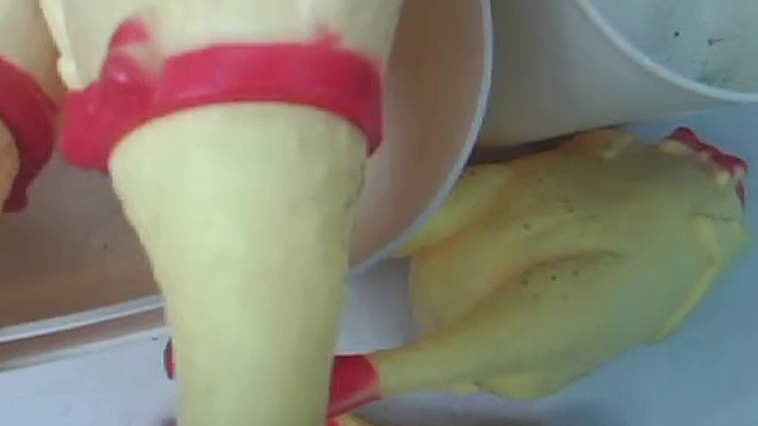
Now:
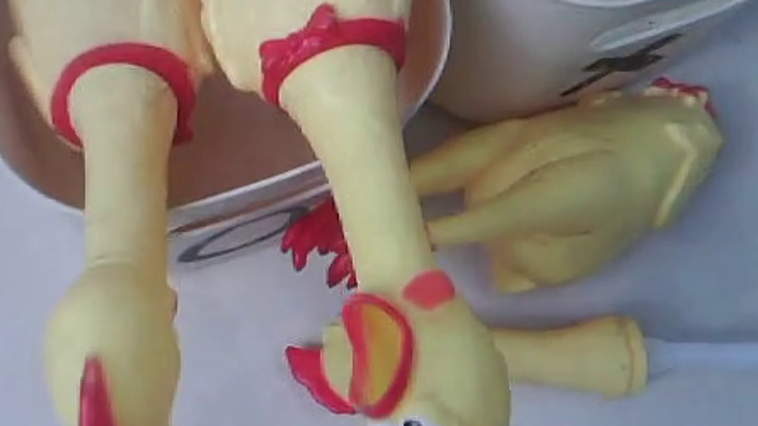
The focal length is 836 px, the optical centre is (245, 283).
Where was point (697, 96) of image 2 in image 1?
[732, 172]
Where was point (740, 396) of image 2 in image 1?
out of view
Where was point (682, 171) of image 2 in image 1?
[697, 282]
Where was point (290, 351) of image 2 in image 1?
out of view
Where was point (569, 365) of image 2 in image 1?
out of view
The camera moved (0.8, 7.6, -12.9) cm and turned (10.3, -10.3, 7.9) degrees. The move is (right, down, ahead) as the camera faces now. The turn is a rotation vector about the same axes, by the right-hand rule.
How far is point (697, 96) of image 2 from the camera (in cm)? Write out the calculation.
Match in image 1: (732, 172)
Lens distortion: small
Corrected for the turn = (732, 172) rotated by (-10.3, 10.3, -7.9) degrees = (936, 234)
Shift in x = 936 - 697 = 239 px
Pixels from centre = 936 - 245 = 691 px
Depth = (focal length * move right - pixels from centre * move ahead) / shift = (836 * 0.8 - 691 * (-12.9)) / 239 = (668.8 - (-8913.9)) / 239 = 9582.7 / 239 = 40.1 cm
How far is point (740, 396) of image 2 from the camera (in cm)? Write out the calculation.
Match in image 1: out of view, so can't triangulate
Depth by eye ≈ 42.7 cm
